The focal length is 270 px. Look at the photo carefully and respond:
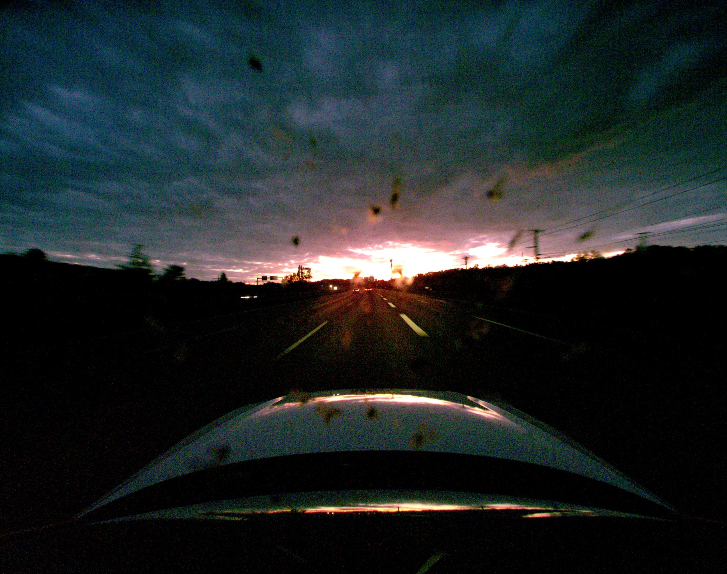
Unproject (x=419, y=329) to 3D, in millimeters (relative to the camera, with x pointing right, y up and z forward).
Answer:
(1847, -1566, 9820)

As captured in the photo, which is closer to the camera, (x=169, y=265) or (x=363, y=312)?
(x=363, y=312)

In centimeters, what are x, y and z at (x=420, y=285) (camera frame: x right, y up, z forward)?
(1497, -1, 7892)

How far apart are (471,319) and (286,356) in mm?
9074

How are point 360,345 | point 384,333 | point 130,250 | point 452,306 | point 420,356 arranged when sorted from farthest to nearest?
1. point 130,250
2. point 452,306
3. point 384,333
4. point 360,345
5. point 420,356

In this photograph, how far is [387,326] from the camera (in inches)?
421

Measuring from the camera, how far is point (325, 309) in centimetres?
2090

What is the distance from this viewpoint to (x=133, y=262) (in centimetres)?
4310

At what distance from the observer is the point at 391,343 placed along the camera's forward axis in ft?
24.5

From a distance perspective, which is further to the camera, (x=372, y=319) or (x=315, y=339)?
(x=372, y=319)

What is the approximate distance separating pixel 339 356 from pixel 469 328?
5.74m

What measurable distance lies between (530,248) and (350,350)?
54.6 m

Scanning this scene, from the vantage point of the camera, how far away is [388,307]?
20.7 meters

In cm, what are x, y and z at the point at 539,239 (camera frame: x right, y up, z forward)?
(3179, 837, 5055)

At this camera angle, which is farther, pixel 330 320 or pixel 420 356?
pixel 330 320

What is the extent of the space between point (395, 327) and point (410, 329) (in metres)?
0.78

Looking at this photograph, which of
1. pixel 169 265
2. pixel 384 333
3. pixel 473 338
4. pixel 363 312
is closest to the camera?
pixel 473 338

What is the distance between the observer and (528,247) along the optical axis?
2004 inches

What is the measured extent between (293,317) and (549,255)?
170 ft

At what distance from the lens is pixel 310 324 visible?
12190 mm

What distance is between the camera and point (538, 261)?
5048 centimetres

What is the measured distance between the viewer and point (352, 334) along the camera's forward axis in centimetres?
905

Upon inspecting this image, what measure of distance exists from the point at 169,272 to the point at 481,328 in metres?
60.2
